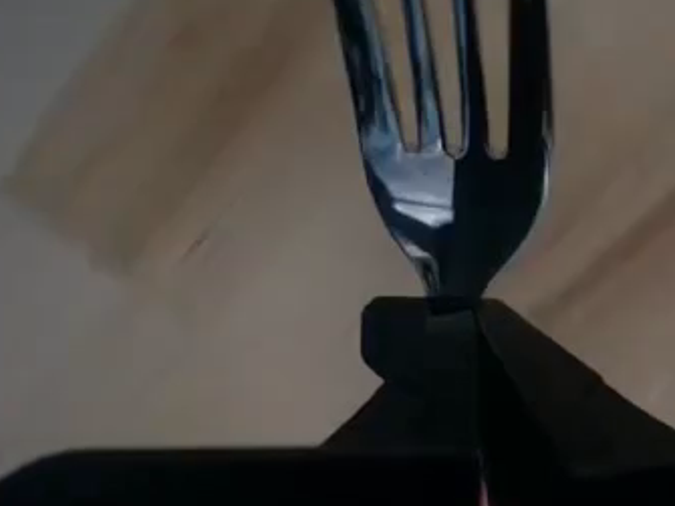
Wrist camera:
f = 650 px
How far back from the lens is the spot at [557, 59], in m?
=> The depth is 0.103 meters.
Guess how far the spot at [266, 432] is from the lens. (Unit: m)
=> Somewhere near 0.147 meters.
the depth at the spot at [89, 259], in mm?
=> I'd estimate 131 millimeters.
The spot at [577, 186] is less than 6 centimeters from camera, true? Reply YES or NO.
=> NO
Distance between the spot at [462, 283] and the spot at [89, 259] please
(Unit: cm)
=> My estimate is 7.2 centimeters.
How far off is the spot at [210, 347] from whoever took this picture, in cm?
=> It's about 13.8 centimeters away.
